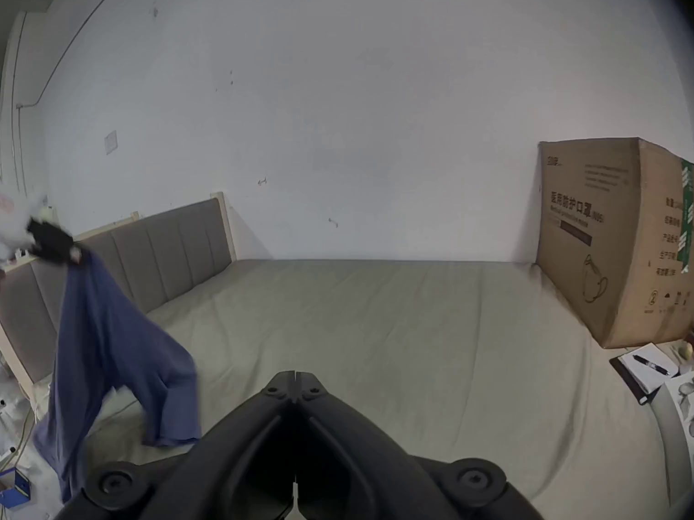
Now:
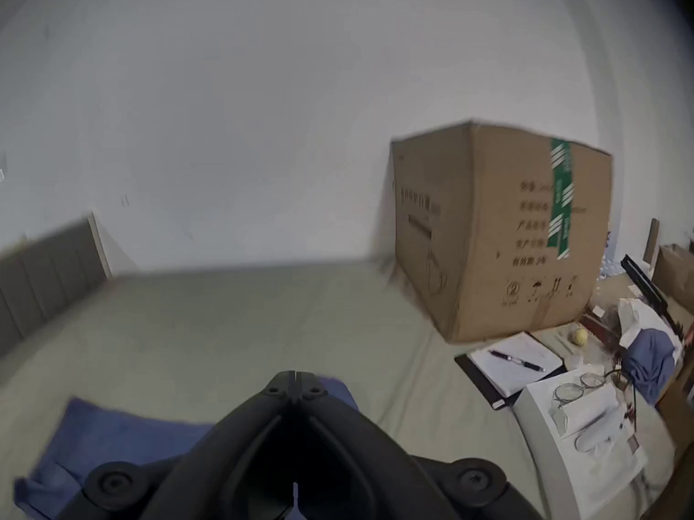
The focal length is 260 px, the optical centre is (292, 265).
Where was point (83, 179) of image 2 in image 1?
[212, 159]
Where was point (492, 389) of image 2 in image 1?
[638, 387]
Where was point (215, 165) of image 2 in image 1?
[370, 153]
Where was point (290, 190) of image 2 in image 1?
[445, 185]
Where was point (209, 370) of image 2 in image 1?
[406, 363]
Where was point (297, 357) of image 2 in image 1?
[490, 353]
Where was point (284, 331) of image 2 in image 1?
[468, 327]
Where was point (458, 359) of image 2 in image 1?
[611, 361]
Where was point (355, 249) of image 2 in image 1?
[501, 250]
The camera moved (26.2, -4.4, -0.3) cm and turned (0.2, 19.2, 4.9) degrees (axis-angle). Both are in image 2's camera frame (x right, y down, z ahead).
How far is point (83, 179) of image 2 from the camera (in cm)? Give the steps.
Same point in image 1: (212, 159)
Lens distortion: too large to triangulate
Estimated depth ≈ 107.3 cm
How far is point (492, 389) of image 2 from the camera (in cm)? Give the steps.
Same point in image 1: (638, 387)
Lens distortion: too large to triangulate
Estimated depth ≈ 36.7 cm
